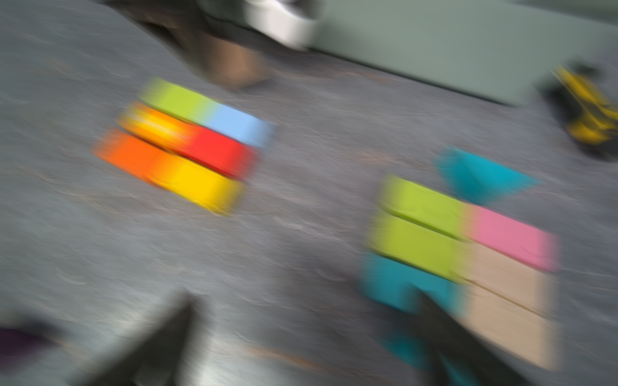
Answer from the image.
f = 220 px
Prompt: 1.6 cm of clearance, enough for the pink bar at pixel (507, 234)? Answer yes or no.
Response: No.

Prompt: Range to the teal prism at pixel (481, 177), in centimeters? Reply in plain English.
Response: The z-distance from the camera to the teal prism at pixel (481, 177) is 17.2 cm.

